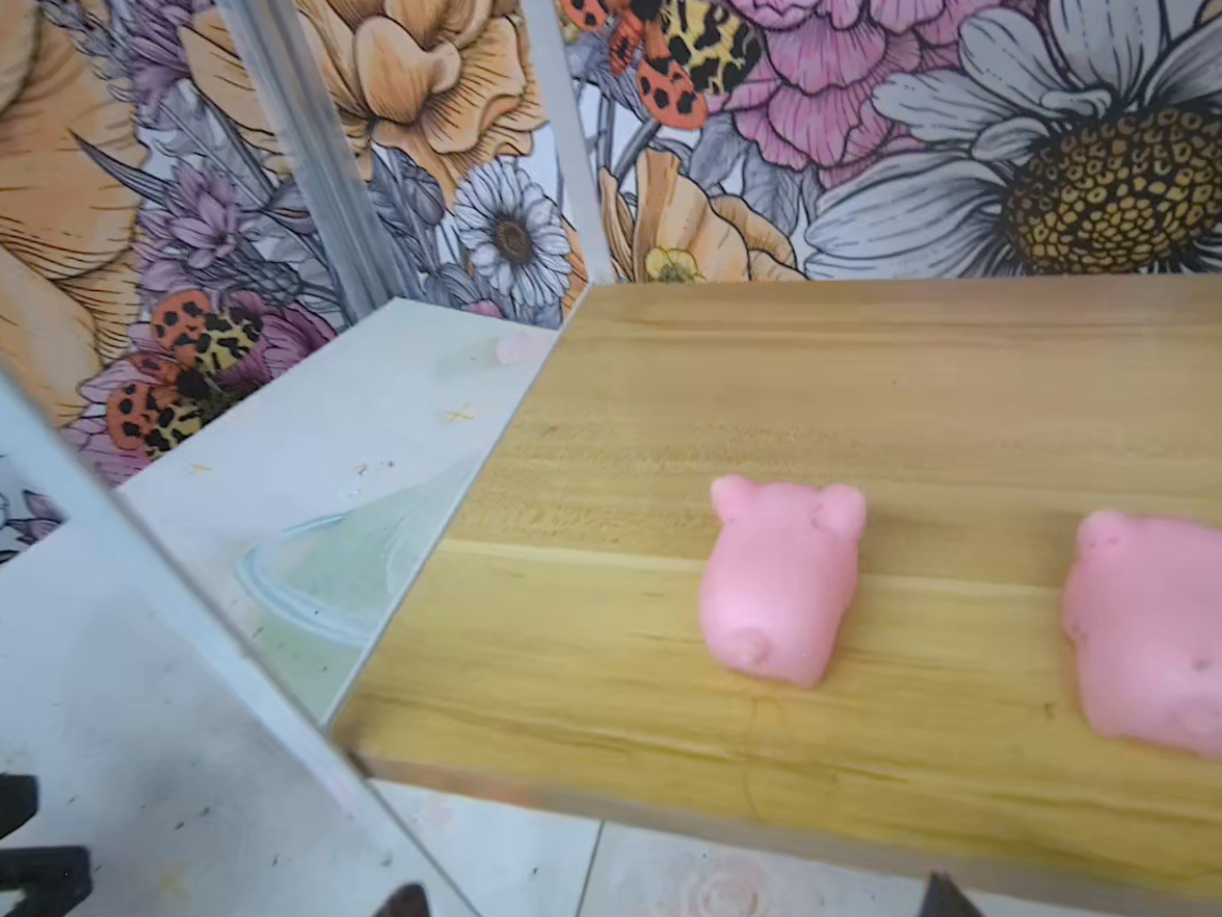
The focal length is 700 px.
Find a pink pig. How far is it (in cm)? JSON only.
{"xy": [778, 582], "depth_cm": 13.4}
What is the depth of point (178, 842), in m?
0.32
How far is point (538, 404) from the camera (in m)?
0.23
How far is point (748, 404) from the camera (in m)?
0.21
